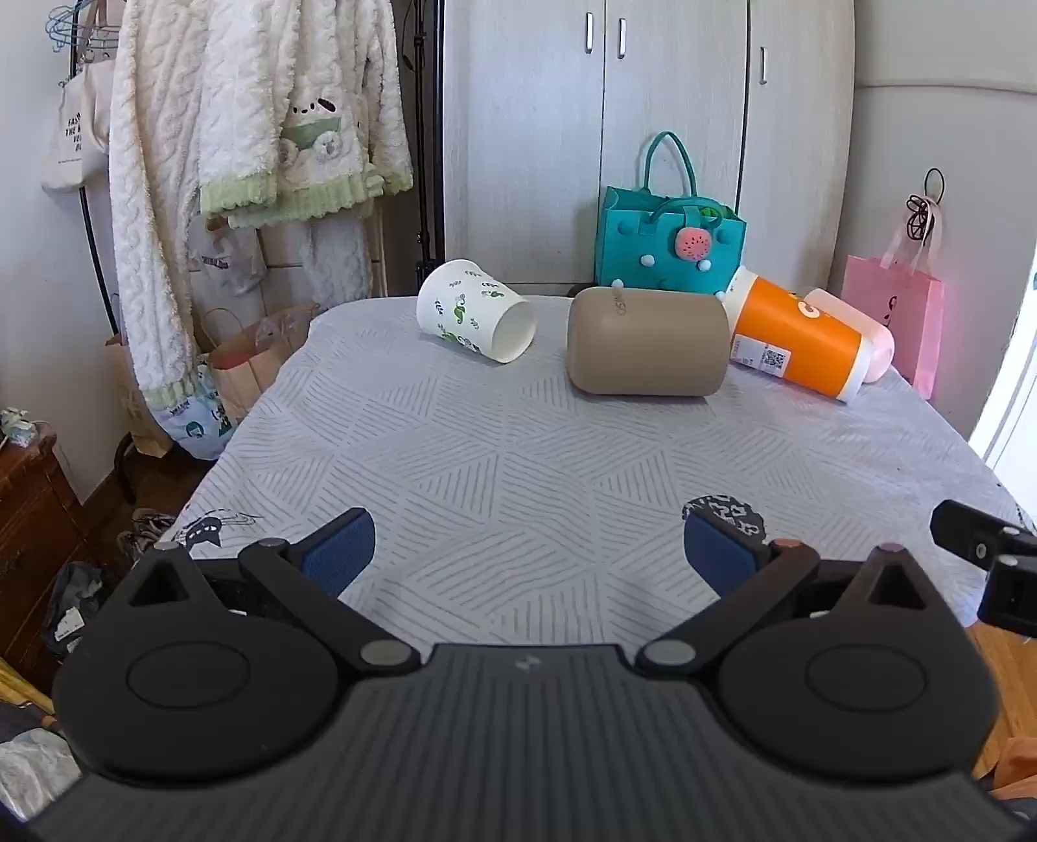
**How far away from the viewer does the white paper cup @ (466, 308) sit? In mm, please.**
About 364 mm

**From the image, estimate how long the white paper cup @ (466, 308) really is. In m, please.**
About 0.099 m

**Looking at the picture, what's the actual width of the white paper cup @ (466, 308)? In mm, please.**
About 59 mm

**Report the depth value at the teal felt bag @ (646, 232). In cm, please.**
About 86.1 cm

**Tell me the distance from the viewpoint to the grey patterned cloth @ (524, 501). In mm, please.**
About 251 mm

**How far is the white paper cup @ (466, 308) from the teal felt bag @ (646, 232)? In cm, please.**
About 62.2 cm

